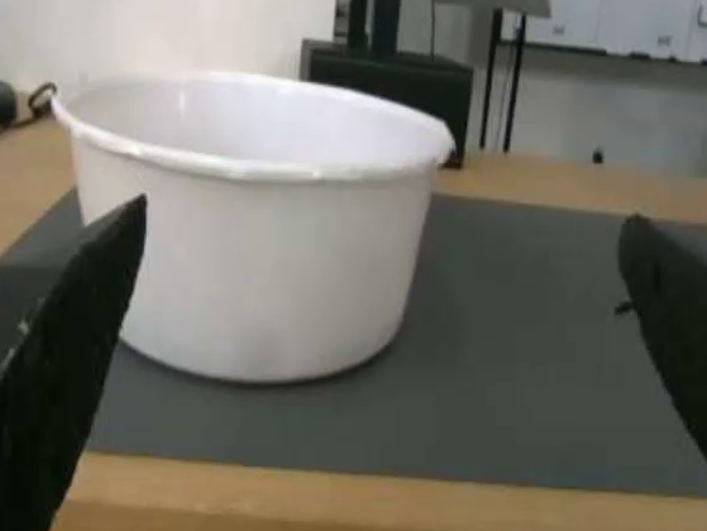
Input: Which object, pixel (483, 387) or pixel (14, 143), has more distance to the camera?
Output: Pixel (14, 143)
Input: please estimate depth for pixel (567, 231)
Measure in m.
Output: ~0.585 m
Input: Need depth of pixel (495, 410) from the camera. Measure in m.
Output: ~0.323 m
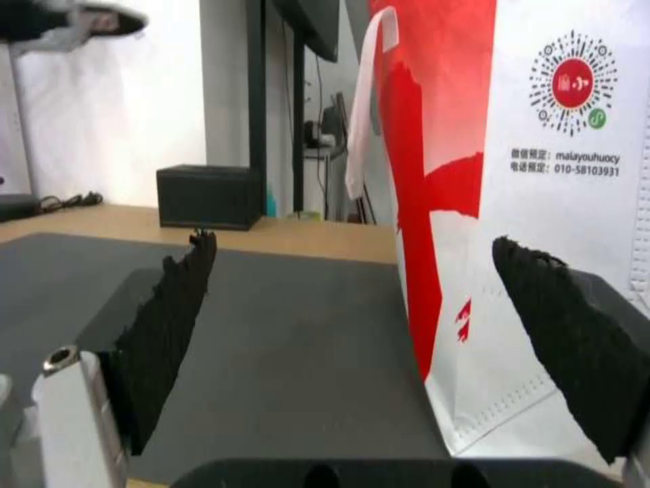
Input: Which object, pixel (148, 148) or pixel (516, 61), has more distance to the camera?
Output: Pixel (148, 148)
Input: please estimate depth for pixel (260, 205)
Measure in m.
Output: ~0.830 m
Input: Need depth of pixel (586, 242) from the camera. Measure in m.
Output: ~0.206 m
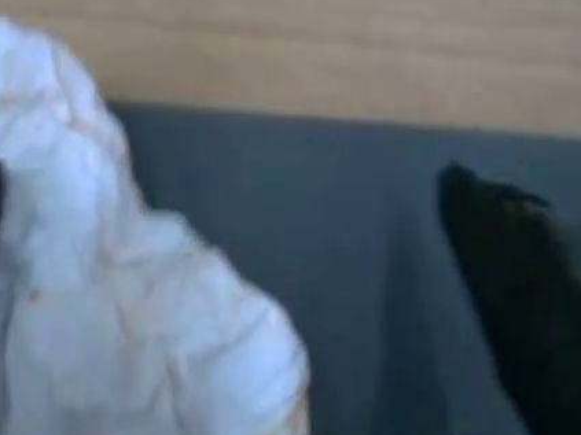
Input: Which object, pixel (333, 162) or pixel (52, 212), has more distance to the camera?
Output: Pixel (333, 162)
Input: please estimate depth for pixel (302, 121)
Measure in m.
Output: ~0.160 m
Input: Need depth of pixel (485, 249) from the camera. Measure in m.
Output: ~0.127 m
